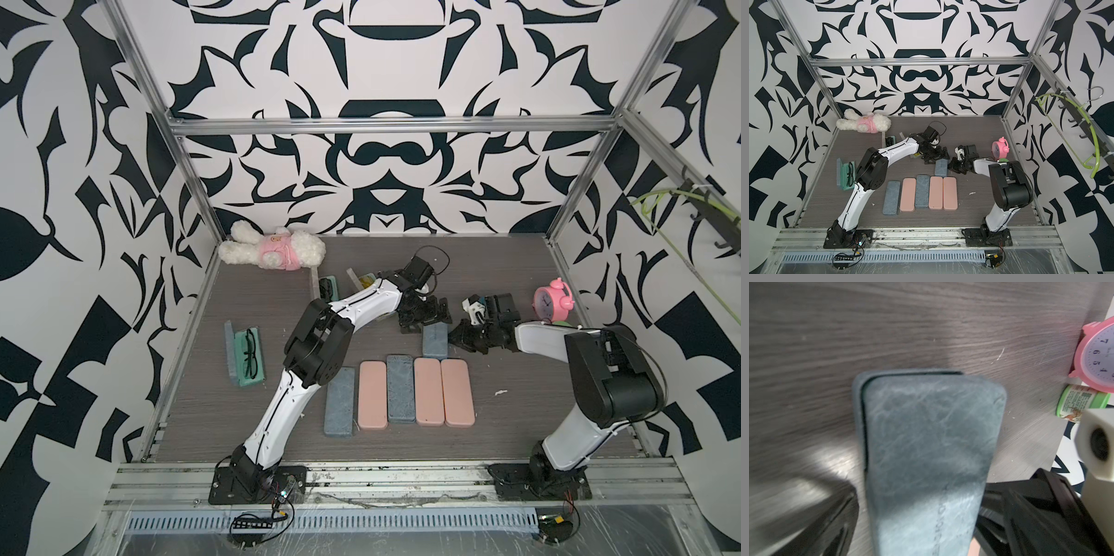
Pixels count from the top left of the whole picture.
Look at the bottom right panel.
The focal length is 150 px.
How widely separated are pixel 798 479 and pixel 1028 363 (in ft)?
0.714

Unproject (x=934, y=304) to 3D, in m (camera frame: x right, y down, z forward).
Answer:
(0.001, -0.060, 0.084)

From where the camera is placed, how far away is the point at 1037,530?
0.069 m

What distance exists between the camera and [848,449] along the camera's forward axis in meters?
0.082

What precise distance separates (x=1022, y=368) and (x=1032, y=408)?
8.3 cm

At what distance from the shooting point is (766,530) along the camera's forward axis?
71mm

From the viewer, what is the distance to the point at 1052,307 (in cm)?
16.7

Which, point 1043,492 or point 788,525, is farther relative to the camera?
point 1043,492

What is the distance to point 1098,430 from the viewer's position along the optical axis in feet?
0.301

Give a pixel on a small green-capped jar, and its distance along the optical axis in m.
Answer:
(1081, 402), 0.267 m

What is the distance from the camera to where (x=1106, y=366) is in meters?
0.242

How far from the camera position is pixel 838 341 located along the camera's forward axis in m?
0.064

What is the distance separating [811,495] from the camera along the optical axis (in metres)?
0.078

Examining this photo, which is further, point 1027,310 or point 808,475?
point 1027,310

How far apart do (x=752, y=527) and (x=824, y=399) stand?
0.062 metres

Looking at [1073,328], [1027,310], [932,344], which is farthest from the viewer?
[1073,328]

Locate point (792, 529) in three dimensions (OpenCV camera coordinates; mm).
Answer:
(-72, 53, 78)
